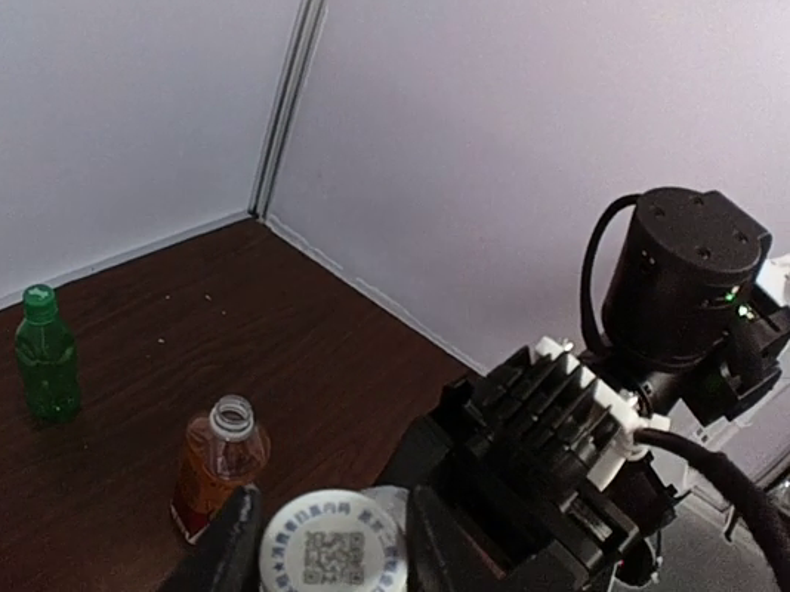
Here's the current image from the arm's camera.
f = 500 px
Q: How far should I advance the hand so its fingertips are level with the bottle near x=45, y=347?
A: 26.0 cm ahead.
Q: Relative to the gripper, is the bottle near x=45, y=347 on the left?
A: yep
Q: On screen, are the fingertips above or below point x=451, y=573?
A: The fingertips appear above point x=451, y=573 in the frame.
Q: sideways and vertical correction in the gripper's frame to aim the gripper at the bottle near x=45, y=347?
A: Move 26.3 cm left and 15.5 cm down.
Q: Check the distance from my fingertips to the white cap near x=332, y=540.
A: Something like 0.9 cm.
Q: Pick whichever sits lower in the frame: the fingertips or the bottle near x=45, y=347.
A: In the frame, the fingertips appear lower than the bottle near x=45, y=347.
